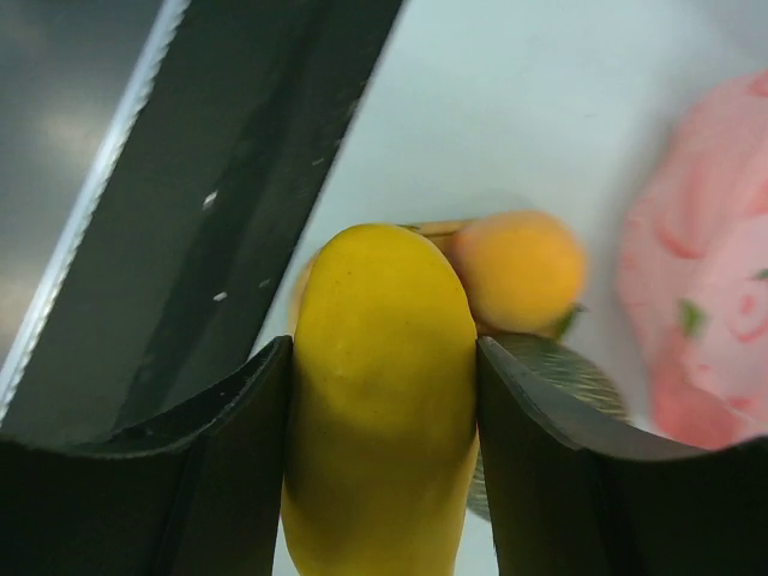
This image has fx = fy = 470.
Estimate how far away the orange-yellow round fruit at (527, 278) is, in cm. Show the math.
Physical size: about 7.3 cm
Edge pixels: (501, 213), (546, 326)
Size in pixels = sqrt((546 - 501)^2 + (326 - 213)^2) = 122 px
Depth = focal length * physical size / size in pixels = 470 * 7.3 / 122 = 28.1 cm
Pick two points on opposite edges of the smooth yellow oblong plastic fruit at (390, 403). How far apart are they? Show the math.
Physical size: about 4.9 cm
Edge pixels: (294, 396), (474, 410)
Size in pixels = sqrt((474 - 294)^2 + (410 - 396)^2) = 181 px
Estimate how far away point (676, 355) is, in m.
0.374
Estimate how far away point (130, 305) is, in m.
0.289
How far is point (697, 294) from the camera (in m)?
0.255
